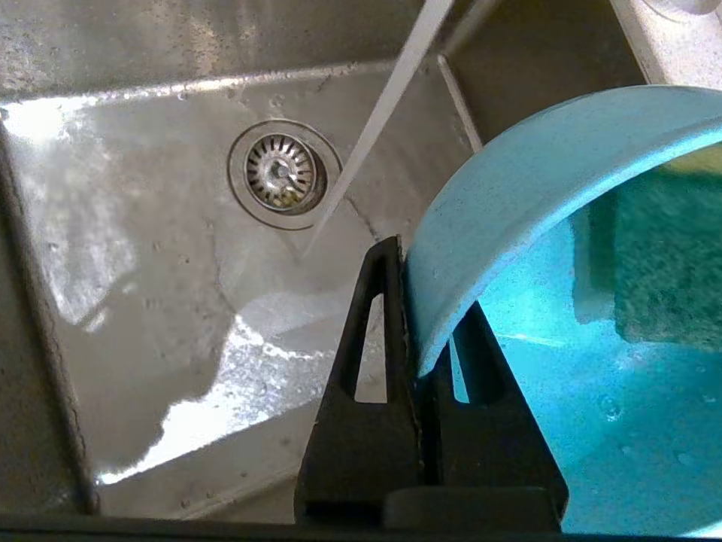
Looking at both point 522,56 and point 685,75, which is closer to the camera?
point 685,75

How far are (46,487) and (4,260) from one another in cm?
16.0

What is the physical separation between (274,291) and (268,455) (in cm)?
14.3

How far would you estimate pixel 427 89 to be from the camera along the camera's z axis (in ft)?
1.925

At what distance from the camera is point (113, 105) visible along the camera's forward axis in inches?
17.42

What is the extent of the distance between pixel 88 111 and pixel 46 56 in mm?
58

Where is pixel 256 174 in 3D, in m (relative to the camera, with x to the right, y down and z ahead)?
(-0.100, -0.093, 0.480)

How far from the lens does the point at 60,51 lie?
0.382m

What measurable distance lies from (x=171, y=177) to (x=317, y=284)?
0.546 ft

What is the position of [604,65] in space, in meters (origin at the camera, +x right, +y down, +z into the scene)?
(0.208, -0.175, 0.419)

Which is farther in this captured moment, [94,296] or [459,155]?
[459,155]

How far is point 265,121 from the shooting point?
1.605 feet

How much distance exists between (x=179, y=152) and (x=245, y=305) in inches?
6.08

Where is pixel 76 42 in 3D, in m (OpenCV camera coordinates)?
(-0.218, -0.176, 0.381)

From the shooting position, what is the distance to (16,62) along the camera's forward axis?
1.241ft

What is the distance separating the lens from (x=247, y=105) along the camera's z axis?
1.594ft

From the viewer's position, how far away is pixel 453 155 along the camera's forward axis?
569 millimetres

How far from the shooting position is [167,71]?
443mm

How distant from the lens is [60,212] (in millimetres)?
408

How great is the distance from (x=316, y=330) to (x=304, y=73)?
0.261 metres
